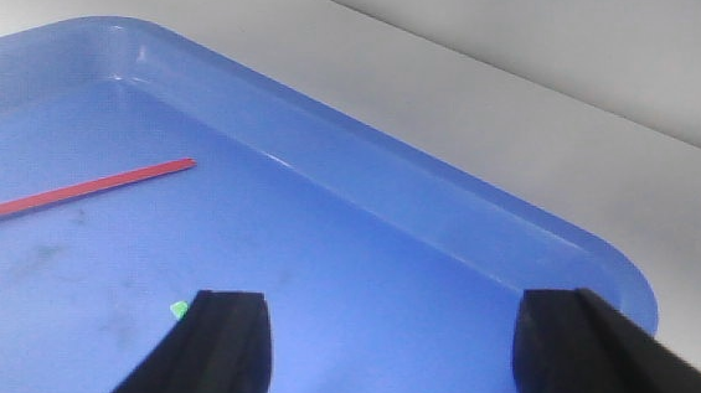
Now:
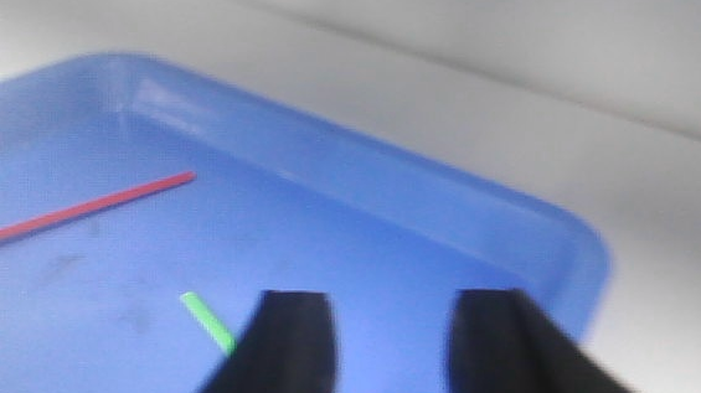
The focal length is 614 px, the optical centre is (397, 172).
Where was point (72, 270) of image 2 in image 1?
[52, 265]
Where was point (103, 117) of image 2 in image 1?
[100, 88]
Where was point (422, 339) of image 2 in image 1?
[438, 374]
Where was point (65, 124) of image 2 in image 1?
[57, 94]
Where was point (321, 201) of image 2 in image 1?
[333, 202]
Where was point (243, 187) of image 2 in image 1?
[248, 180]
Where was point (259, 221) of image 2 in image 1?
[263, 220]
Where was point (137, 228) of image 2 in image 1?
[127, 220]
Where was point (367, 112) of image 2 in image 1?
[386, 102]
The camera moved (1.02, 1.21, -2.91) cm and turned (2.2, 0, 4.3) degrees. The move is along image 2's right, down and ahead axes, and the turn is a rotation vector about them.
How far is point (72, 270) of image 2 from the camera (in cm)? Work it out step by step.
Same point in image 1: (52, 265)
Lens distortion: small
Corrected for the turn = (52, 265) rotated by (-2.2, 0, -4.3) degrees = (58, 315)
Shift in y = 315 - 270 = 45 px
Pixels from centre = 315 - 172 = 143 px
Depth = (focal length × move down - pixels from centre × move ahead) / shift = (614 × 1.21 - 143 × (-2.91)) / 45 = (742.94 - (-416.13)) / 45 = 1159.07 / 45 = 25.8 cm
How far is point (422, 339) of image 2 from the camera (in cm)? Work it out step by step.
Same point in image 1: (438, 374)
Lens distortion: small
Corrected for the turn = (438, 374) rotated by (-2.2, 0, -4.3) degrees = (455, 397)
Shift in y = 397 - 339 = 58 px
Pixels from centre = 397 - 172 = 225 px
Depth = (focal length × move down - pixels from centre × move ahead) / shift = (614 × 1.21 - 225 × (-2.91)) / 58 = (742.94 - (-654.75)) / 58 = 1397.69 / 58 = 24.1 cm
